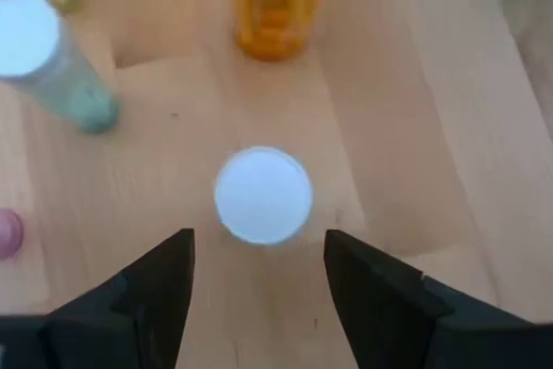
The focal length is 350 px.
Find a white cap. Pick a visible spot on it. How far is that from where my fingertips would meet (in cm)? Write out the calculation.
Where the fingertips would meet: at (263, 250), depth ≈ 10.9 cm
White cap: at (263, 191), depth ≈ 9.2 cm
Ahead = object depth - fingertip depth = 9.2 - 10.9 = -1.7 cm
Right of the fingertips ≈ -0.2 cm
Down from the fingertips ≈ -1.9 cm
Straight-line distance = √(ahead² + right² + down²) = √((-1.7)² + (-0.2)² + (-1.9)²) = 2.6 cm
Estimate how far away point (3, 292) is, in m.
0.149
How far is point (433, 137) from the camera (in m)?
0.163
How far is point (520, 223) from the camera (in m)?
0.156
